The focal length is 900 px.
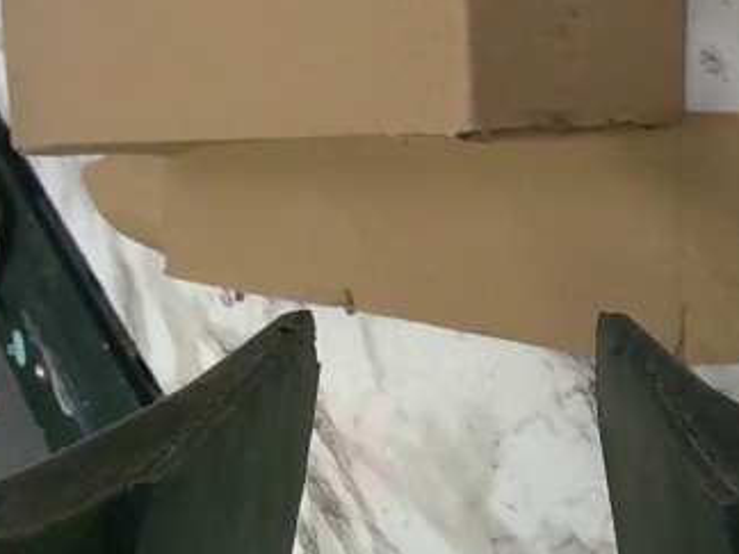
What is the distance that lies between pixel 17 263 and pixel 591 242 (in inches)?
18.65

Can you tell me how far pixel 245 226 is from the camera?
0.346 meters

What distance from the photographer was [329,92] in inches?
7.20

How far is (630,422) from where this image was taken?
0.356 feet

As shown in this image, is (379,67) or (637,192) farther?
(637,192)

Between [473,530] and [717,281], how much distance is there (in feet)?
0.391

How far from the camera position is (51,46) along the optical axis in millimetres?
310

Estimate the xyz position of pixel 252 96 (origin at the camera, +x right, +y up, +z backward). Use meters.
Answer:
(-0.026, 0.041, -0.207)

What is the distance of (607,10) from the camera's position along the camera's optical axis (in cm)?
16.8

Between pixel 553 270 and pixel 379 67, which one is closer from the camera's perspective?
pixel 379 67

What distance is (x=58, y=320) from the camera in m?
0.550

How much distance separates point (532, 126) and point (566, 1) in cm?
2.5

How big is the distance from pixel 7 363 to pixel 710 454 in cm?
62.5

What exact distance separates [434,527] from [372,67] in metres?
0.166

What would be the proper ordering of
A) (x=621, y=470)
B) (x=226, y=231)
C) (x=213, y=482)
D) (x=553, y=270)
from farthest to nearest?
1. (x=226, y=231)
2. (x=553, y=270)
3. (x=621, y=470)
4. (x=213, y=482)

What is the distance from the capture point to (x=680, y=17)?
0.598ft

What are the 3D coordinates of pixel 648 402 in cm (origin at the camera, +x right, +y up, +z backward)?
(3.1, -1.4, -9.9)

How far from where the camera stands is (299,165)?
0.311m

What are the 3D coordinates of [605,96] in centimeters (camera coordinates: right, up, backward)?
(4.6, 3.5, -17.1)

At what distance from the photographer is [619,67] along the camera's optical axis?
0.563 ft

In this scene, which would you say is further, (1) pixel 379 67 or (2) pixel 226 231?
(2) pixel 226 231

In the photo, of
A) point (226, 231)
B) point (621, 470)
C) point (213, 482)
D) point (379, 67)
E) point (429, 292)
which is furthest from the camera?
point (226, 231)

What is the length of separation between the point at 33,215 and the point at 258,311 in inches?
10.29
